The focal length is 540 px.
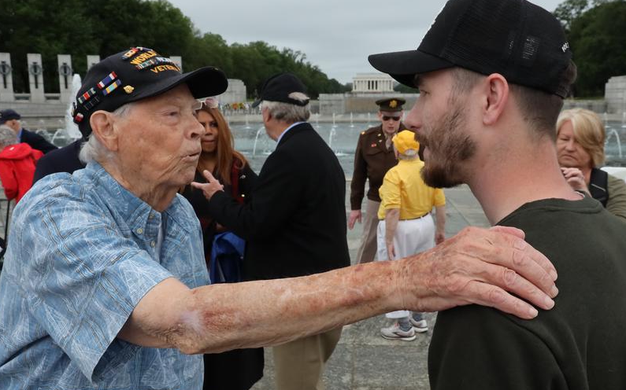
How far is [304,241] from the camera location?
3321mm

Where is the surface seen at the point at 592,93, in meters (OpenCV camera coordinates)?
(38.82, -14.16, 74.61)

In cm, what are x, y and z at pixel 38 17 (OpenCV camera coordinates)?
(-2903, -1882, 5819)

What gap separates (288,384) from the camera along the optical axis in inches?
126

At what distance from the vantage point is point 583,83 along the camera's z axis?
2924 inches

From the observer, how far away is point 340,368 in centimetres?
445

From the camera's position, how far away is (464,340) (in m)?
1.09

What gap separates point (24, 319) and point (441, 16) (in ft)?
4.98

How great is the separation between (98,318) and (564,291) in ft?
3.78

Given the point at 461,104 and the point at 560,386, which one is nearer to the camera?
the point at 560,386

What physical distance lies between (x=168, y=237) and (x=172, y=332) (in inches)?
28.5

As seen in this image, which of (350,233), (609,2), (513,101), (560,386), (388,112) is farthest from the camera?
(609,2)

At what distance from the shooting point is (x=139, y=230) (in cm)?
188

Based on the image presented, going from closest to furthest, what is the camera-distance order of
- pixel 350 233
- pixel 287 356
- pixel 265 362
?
pixel 287 356 < pixel 265 362 < pixel 350 233

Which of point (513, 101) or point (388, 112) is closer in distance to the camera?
point (513, 101)

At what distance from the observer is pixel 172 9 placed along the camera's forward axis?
8004 cm

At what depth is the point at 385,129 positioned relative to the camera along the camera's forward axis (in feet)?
21.8

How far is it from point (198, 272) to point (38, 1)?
6691 centimetres

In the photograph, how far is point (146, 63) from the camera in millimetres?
1926

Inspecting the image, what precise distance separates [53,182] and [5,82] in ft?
192

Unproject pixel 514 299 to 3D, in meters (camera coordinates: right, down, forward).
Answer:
(0.40, 0.20, 1.06)

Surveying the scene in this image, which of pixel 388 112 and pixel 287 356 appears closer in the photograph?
pixel 287 356

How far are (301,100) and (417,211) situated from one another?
2166 mm
